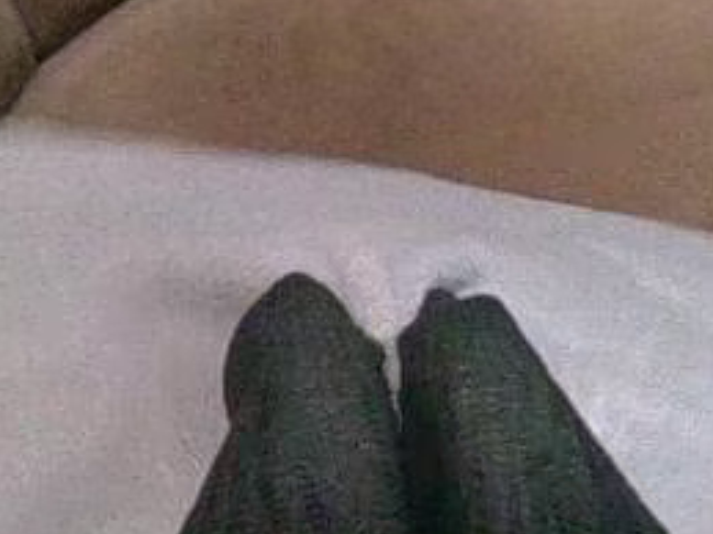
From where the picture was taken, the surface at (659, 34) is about 0.67 m away.
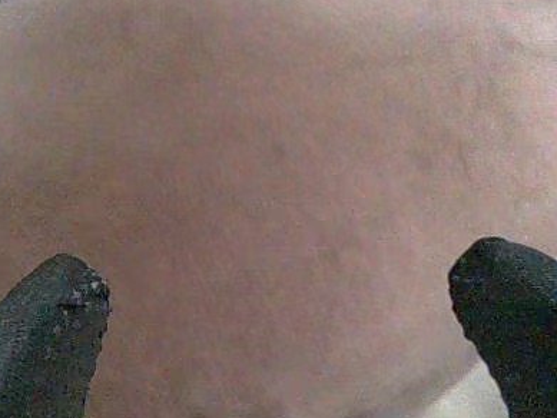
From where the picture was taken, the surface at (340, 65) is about 0.43 m away.
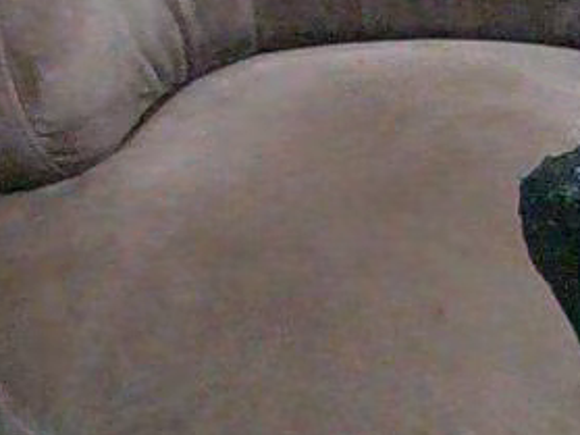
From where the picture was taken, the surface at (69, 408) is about 0.55 m away.
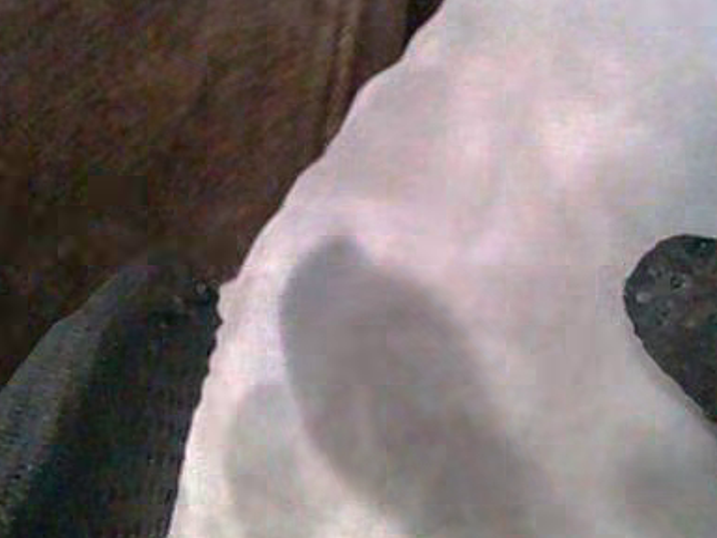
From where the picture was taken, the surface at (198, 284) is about 0.11 m away.
